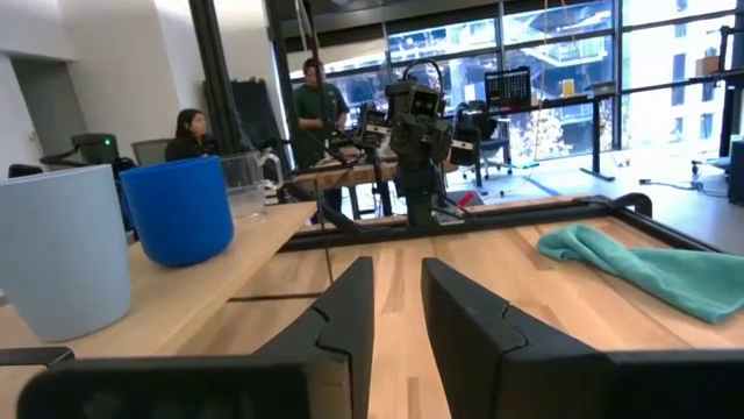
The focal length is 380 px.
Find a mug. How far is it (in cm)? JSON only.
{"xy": [176, 210], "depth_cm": 32.1}
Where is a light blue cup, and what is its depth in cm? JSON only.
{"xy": [64, 251], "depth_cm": 21.9}
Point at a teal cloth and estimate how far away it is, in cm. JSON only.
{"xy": [651, 268], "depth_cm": 48.5}
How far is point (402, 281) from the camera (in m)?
0.59
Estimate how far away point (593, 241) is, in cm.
55.7
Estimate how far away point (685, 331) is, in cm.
38.3
